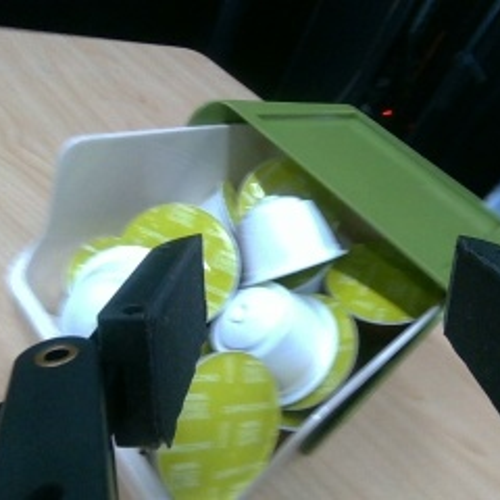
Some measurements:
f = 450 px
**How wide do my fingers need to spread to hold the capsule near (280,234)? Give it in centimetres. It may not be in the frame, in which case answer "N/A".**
3.7 centimetres

